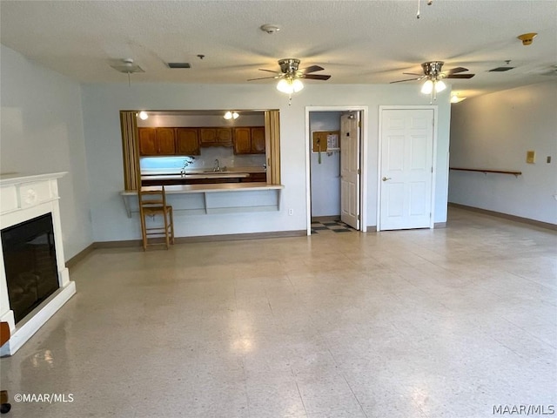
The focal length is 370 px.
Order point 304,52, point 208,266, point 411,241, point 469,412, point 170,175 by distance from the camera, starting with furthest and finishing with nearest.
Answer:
point 170,175, point 411,241, point 208,266, point 304,52, point 469,412

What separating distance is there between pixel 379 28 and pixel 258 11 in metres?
1.11

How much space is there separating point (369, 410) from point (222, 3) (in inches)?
108

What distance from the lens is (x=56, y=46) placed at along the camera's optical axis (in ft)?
11.6

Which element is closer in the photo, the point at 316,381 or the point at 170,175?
the point at 316,381

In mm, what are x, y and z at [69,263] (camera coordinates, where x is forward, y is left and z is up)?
(4707, 2632, -684)

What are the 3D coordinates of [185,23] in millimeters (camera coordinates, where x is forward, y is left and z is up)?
(3037, 752, 1501)

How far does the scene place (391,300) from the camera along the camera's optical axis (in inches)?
137

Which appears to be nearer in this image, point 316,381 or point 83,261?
point 316,381

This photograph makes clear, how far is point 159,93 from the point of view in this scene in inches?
219

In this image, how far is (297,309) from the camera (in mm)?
3328

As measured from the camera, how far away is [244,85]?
5.73 meters

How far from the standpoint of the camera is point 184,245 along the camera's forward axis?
5793 mm

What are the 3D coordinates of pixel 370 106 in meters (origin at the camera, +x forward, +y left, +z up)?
(6.11, -1.50, 1.67)

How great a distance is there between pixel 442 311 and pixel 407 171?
356cm

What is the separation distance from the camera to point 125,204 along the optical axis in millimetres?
5680

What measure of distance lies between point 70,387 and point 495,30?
4320mm

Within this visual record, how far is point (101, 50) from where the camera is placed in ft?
12.1

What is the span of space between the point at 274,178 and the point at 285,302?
9.42ft

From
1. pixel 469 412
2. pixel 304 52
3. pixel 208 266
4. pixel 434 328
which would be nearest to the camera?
pixel 469 412

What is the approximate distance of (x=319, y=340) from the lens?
2789 mm

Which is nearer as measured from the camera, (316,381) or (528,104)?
(316,381)

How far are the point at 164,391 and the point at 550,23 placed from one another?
4166 millimetres
